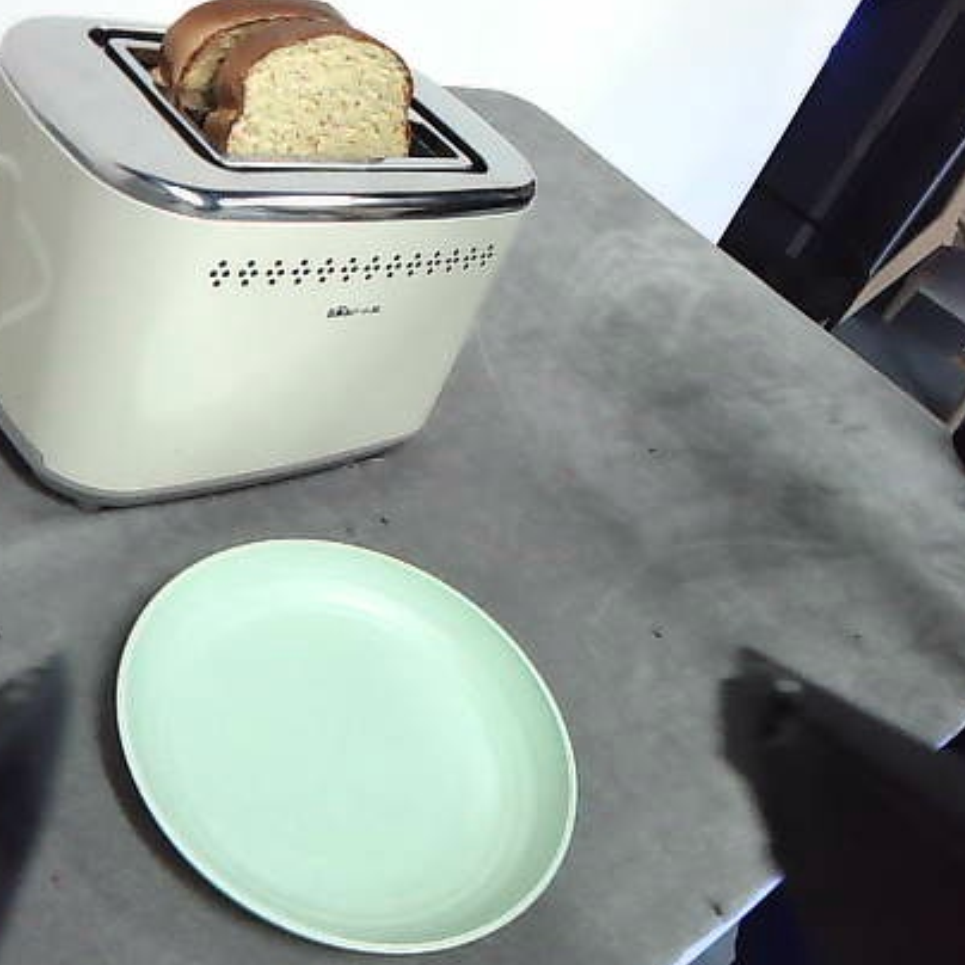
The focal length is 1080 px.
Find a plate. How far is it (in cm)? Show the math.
Position in the image: (349, 748)
Endpoints: (130, 639), (561, 854)
Apparent span = √((561 − 130)² + (854 − 639)²) = 482 px
Real span ≈ 20.0 cm
Depth = focal length × real span ÷ apparent span = 1080 × 20.0 ÷ 482 = 44.8 cm
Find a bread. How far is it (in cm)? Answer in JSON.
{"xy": [306, 91], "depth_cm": 46.8}
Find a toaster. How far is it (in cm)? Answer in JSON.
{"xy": [189, 318], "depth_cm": 44.7}
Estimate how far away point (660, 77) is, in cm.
141.3
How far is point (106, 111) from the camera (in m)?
0.435
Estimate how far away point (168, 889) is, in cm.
39.7
